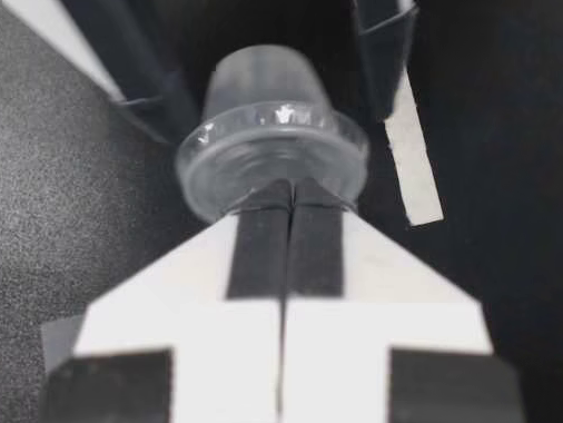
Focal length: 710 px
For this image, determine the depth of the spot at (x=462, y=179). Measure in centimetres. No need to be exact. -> ~18 centimetres
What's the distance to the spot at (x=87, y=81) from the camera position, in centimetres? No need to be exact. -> ~22 centimetres
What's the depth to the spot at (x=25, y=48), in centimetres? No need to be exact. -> ~23 centimetres
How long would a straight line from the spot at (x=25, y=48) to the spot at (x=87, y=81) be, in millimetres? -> ~27 millimetres
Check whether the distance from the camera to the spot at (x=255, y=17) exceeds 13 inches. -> no
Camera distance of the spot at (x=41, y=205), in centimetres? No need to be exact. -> ~21 centimetres
